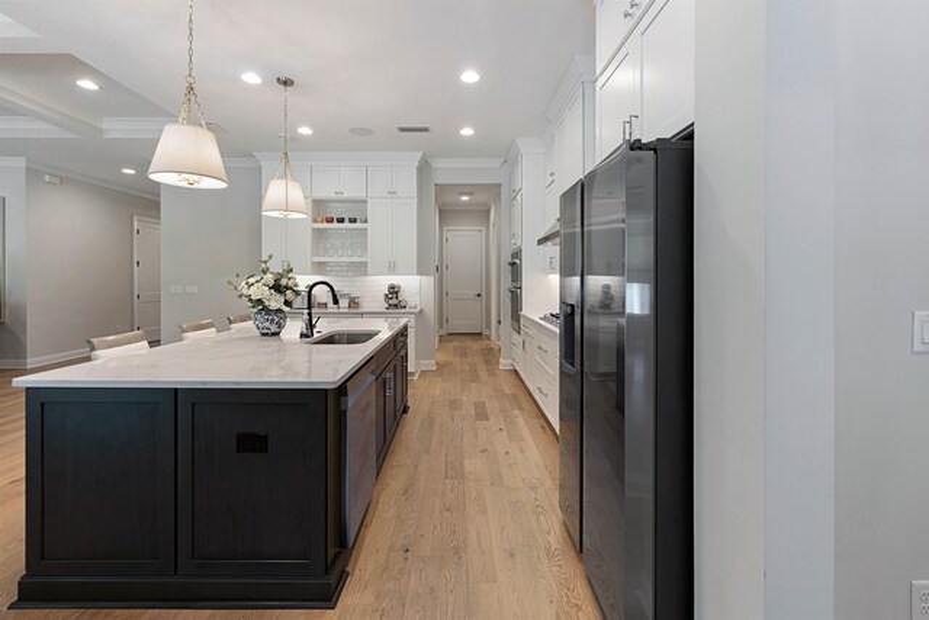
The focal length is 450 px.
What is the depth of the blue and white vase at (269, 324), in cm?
287.3
